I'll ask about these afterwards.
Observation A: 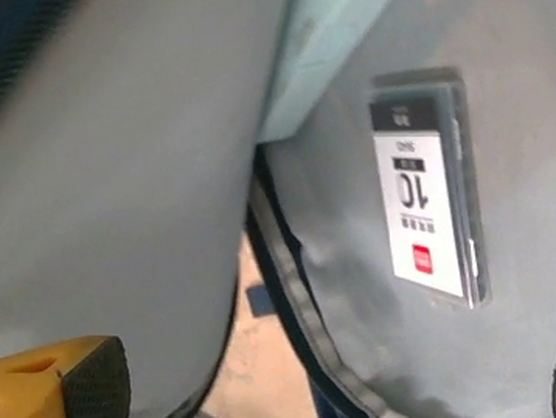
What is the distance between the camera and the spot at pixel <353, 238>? 29.6cm
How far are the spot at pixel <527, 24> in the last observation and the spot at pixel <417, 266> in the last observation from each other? 11.4cm
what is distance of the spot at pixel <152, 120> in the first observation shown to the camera 19.8cm
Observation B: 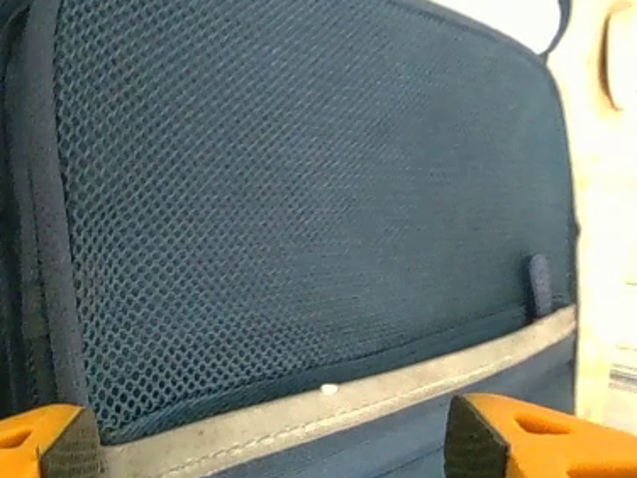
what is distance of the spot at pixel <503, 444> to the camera 7.8cm
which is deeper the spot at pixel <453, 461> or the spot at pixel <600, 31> The spot at pixel <600, 31>
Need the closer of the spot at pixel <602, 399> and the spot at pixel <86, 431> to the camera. The spot at pixel <86, 431>
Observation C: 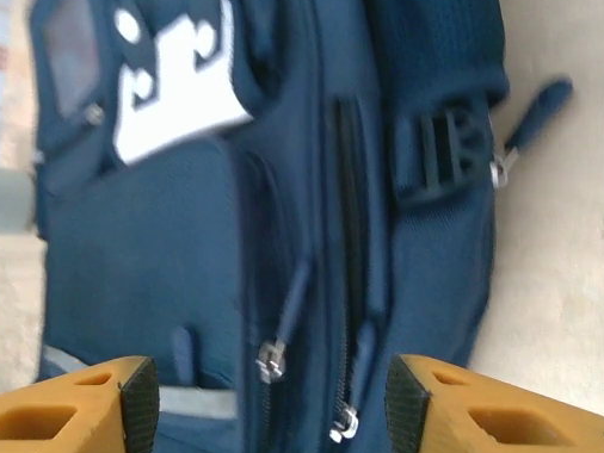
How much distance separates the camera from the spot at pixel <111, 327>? 24.5cm
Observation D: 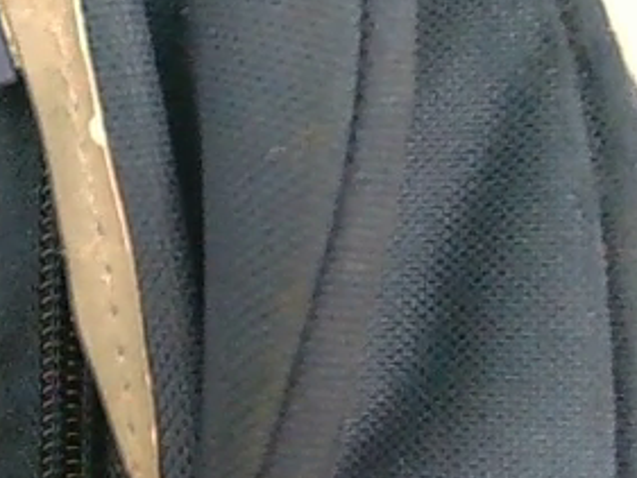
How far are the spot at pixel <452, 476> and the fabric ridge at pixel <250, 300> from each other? 3.8cm
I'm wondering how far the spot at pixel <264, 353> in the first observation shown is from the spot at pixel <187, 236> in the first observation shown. 30.9cm
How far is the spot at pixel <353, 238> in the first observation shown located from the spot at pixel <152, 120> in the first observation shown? 13.1cm
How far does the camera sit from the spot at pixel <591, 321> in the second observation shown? 65.3cm
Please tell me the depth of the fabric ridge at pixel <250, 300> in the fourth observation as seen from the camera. 7.9cm
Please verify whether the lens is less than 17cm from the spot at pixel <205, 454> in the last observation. Yes
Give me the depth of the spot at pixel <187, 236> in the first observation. 23.8cm
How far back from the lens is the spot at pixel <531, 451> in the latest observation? 10.3cm
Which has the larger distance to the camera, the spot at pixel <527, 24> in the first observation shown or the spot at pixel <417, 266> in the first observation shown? The spot at pixel <417, 266> in the first observation shown
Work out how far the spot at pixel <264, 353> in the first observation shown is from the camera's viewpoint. 52.6cm
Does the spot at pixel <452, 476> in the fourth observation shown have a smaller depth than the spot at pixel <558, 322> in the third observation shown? Yes
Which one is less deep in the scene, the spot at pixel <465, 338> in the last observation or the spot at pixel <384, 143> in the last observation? The spot at pixel <384, 143> in the last observation
